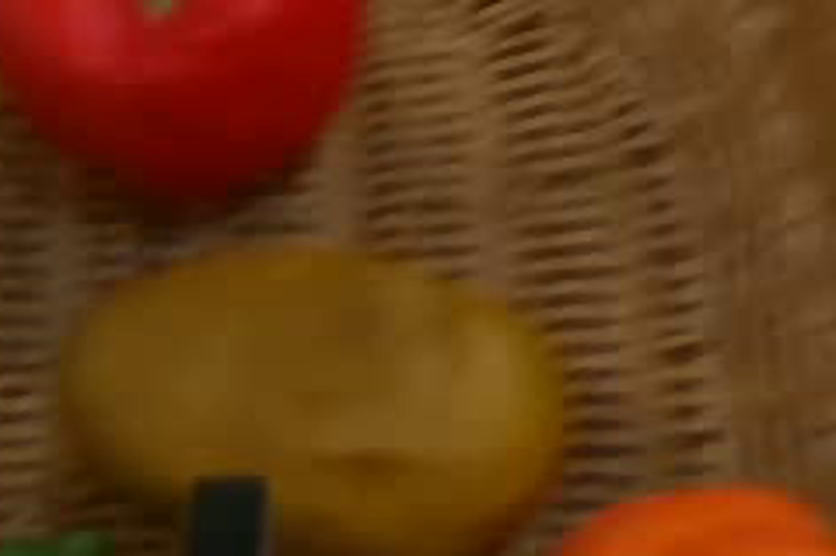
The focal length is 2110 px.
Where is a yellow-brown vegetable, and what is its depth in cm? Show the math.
Position in the image: (376, 386)
Opposite edges: (90, 319), (549, 468)
Apparent span = √((549 − 90)² + (468 − 319)²) = 483 px
Real span ≈ 8.5 cm
Distance = focal length × real span ÷ apparent span = 2110 × 8.5 ÷ 483 = 37.1 cm
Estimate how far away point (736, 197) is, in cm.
42.7
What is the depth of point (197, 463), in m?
0.358
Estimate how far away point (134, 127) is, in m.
0.405
